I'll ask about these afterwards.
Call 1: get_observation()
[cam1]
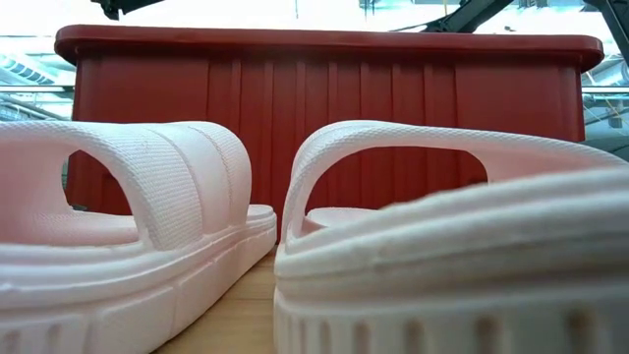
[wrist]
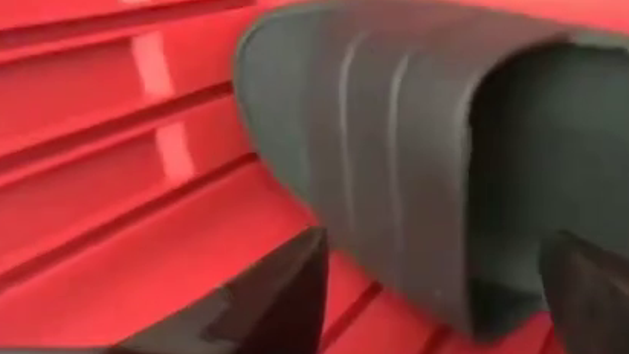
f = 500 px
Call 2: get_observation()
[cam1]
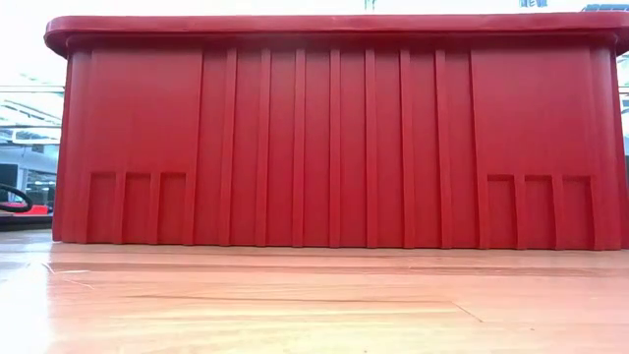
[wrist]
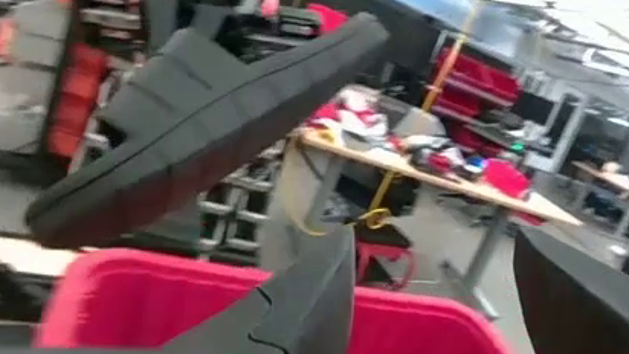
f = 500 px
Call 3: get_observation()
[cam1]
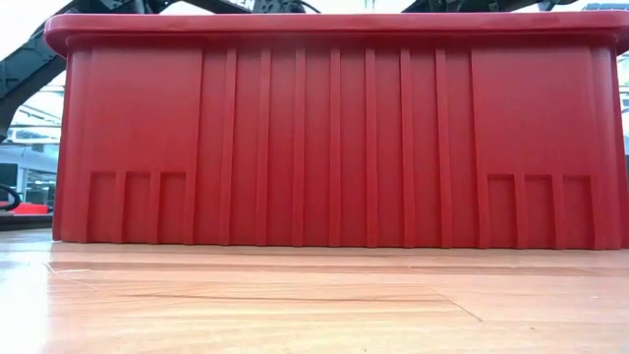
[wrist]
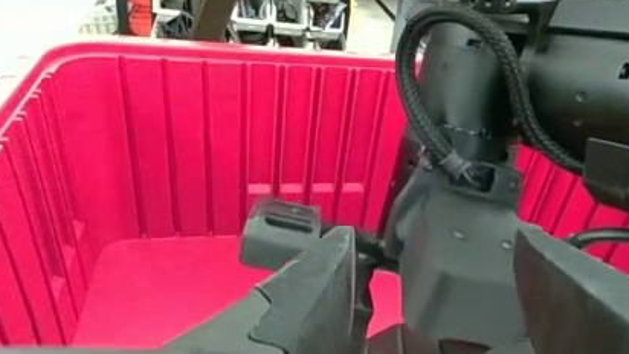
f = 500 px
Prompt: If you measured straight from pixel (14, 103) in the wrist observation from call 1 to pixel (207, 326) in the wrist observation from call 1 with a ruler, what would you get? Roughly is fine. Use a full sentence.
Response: The straight-line distance between pixel (14, 103) in the wrist observation from call 1 and pixel (207, 326) in the wrist observation from call 1 is 10 centimetres.

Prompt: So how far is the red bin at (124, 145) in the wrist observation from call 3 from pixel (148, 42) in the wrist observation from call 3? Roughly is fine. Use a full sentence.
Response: The red bin at (124, 145) in the wrist observation from call 3 and pixel (148, 42) in the wrist observation from call 3 sit about 9 centimetres from each other.

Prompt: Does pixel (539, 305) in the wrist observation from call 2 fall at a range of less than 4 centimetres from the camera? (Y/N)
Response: N

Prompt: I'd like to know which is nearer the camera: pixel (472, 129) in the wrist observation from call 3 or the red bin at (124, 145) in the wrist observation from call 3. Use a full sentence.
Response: Of pixel (472, 129) in the wrist observation from call 3 and the red bin at (124, 145) in the wrist observation from call 3, the shallower in depth is pixel (472, 129) in the wrist observation from call 3.

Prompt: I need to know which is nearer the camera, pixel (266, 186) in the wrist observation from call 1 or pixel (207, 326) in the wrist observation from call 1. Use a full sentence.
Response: Pixel (266, 186) in the wrist observation from call 1 and pixel (207, 326) in the wrist observation from call 1 differ in depth, and the closer of them is pixel (207, 326) in the wrist observation from call 1.

